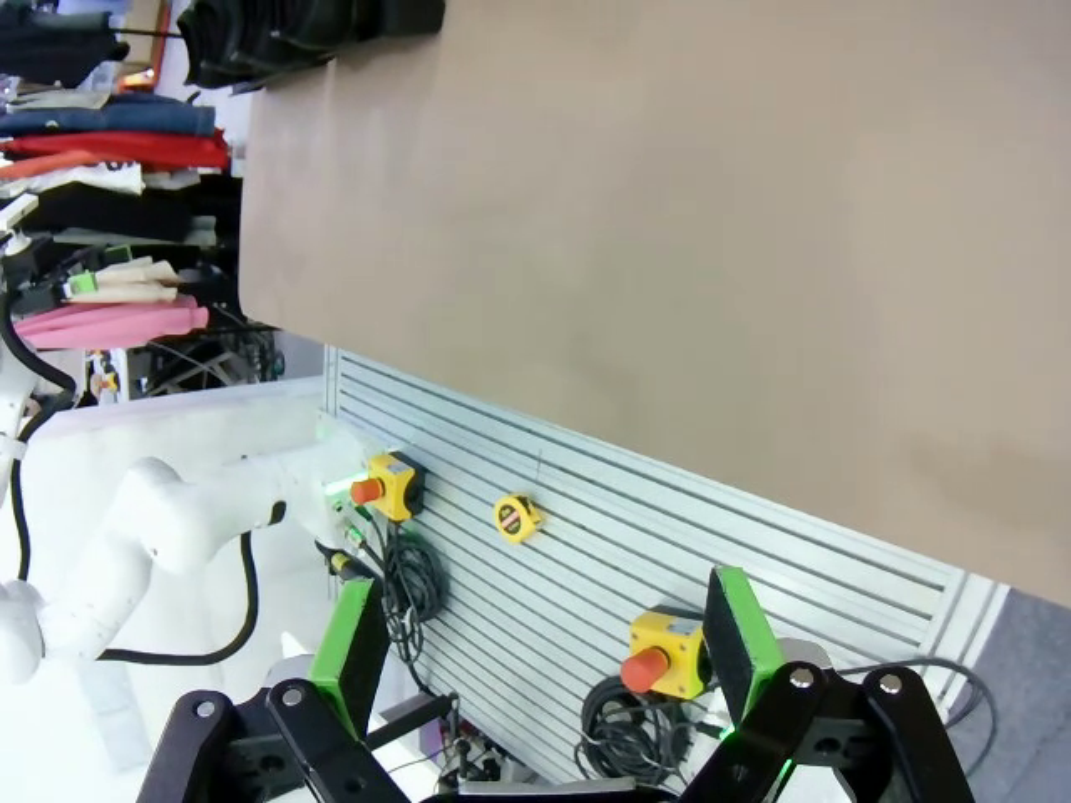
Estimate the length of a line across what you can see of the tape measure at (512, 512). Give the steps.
Real size ~ 5.7 cm
Endpoints: (502, 499), (529, 535)
Size in the image = sqrt((529 - 502)**2 + (535 - 499)**2) = 45 px
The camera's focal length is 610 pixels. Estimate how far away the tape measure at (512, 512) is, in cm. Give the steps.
Depth = focal length * real size / size in the image = 610 * 5.7 / 45 = 77.3 cm
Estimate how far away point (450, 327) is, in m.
0.597
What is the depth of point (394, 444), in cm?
93.7
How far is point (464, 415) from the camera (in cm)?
81.7
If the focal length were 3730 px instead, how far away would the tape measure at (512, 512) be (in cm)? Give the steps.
Depth = focal length * real size / size in the image = 3730 * 5.7 / 45 = 472.5 cm
